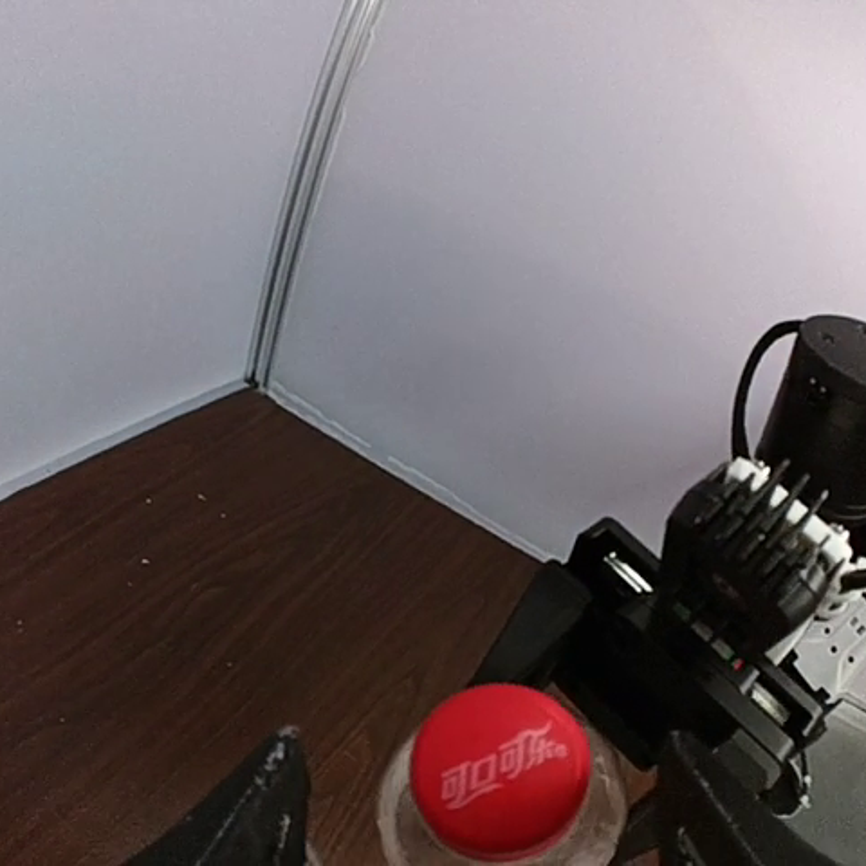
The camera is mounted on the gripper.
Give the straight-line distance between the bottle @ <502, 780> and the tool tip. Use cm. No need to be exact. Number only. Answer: 1
